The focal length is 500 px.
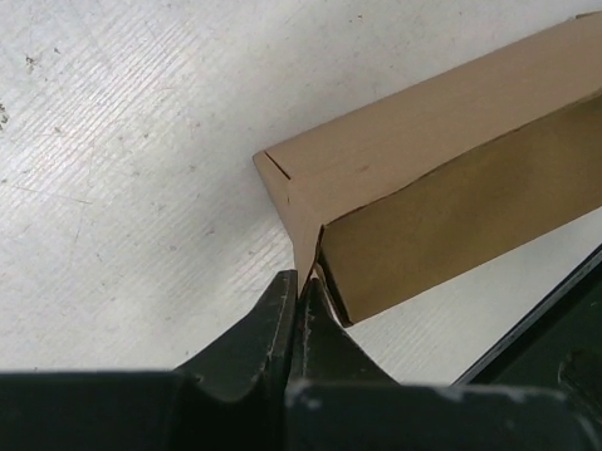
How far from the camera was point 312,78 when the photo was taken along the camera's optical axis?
23.5cm

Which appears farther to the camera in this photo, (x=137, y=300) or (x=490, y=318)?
(x=490, y=318)

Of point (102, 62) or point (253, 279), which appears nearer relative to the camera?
point (102, 62)

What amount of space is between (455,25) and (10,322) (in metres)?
0.256

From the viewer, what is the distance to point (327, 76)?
236 mm

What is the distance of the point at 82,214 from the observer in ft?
0.746

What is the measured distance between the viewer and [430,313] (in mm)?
276

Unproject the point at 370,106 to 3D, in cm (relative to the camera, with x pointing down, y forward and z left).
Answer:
(-5.5, 22.7, -3.2)

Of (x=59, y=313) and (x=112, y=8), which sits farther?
(x=59, y=313)

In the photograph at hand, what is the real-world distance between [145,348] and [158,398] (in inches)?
9.03

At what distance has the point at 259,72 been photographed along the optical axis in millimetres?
229

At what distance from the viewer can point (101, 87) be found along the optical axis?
0.217m

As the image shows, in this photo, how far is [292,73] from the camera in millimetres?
232

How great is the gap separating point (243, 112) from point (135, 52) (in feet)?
0.173

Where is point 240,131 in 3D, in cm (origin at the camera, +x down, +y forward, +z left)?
(-4.4, 23.3, 2.8)

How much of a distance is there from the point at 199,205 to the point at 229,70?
64 mm

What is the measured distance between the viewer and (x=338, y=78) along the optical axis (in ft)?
0.778

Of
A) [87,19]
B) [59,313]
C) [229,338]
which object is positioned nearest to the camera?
[229,338]

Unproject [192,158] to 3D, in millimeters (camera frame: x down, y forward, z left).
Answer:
(-31, 232, 50)

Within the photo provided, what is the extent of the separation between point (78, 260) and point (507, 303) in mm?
232

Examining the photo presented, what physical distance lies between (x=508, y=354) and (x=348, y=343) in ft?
0.790

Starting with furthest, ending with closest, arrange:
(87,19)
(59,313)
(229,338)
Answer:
(59,313) > (87,19) > (229,338)

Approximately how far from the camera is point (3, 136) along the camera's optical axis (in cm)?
21.4
